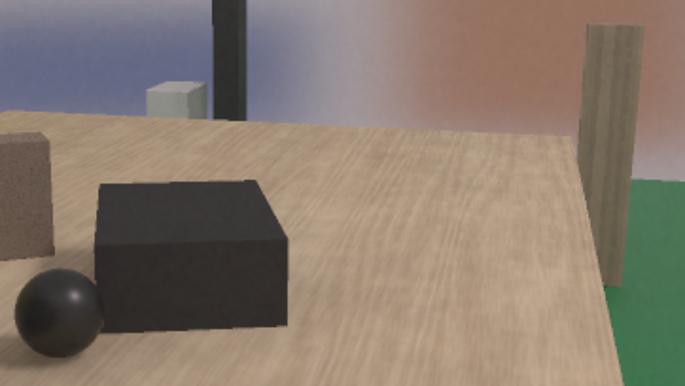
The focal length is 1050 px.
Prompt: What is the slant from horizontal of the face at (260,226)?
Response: 0°

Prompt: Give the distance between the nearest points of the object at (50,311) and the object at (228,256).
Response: 1.2cm

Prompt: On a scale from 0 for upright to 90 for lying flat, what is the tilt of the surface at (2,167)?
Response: 0°

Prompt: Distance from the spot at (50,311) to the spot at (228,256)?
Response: 15.2cm

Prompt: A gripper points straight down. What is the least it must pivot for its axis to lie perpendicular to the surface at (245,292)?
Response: 90°

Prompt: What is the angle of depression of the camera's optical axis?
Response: 14°

